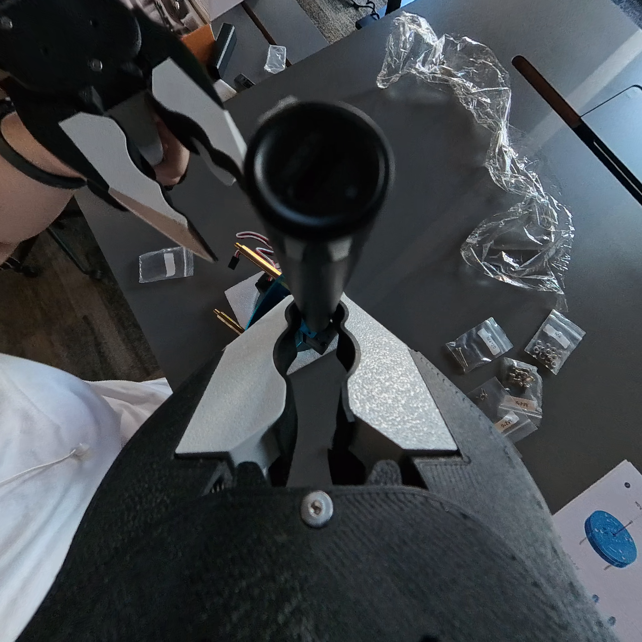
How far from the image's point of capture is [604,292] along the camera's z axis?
0.30 metres

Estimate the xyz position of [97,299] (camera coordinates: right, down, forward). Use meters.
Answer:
(-1.283, -0.126, 1.544)

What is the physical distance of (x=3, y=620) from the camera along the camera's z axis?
18.6 centimetres

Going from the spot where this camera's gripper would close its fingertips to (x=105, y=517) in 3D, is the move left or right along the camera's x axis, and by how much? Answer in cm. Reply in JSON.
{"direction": "left", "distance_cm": 4.0}

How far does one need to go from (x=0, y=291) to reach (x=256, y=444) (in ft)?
7.84

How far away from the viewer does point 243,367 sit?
0.287ft

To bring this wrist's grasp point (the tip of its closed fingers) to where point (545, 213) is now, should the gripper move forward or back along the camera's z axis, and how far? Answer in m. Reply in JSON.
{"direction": "forward", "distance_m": 0.154}

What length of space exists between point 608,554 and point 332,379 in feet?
1.01

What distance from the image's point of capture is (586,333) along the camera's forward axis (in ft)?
0.98

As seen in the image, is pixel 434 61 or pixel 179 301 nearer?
pixel 179 301

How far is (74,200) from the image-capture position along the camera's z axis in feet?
5.16

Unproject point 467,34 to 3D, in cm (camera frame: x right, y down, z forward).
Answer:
(20.0, -39.1, 36.8)

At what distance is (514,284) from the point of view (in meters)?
0.31

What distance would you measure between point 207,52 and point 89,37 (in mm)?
1105

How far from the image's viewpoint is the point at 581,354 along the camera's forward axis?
0.29 metres

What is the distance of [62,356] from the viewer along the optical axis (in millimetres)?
1488

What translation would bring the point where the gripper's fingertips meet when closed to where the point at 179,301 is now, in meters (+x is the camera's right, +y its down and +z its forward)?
(-0.162, -0.010, 0.160)

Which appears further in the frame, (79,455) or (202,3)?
(202,3)

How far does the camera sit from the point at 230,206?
332mm

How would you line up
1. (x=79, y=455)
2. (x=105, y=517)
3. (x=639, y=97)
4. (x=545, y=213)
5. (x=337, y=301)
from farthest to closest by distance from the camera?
(x=639, y=97)
(x=545, y=213)
(x=79, y=455)
(x=337, y=301)
(x=105, y=517)

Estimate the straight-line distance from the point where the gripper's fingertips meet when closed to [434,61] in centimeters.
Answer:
41.0

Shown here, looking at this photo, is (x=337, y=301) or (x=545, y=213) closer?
(x=337, y=301)

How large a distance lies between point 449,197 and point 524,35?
0.880 ft

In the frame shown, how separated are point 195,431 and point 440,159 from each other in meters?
0.40

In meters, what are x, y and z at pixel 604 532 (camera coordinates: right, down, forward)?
(0.274, 0.205, 0.261)

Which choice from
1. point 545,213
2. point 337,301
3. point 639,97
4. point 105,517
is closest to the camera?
point 105,517

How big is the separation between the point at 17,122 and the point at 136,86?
10.7 centimetres
